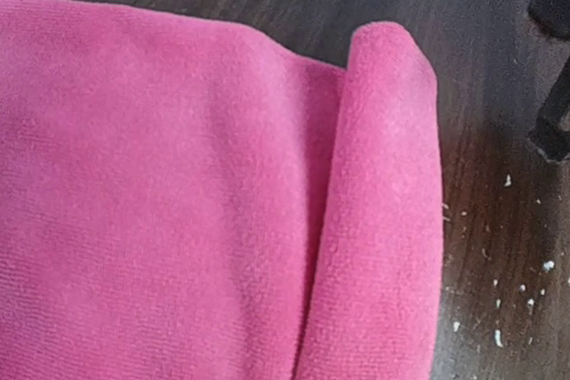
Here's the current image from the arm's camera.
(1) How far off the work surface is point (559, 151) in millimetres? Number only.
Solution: 26
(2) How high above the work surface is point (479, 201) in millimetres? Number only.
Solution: 0
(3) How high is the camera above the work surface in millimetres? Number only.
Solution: 112
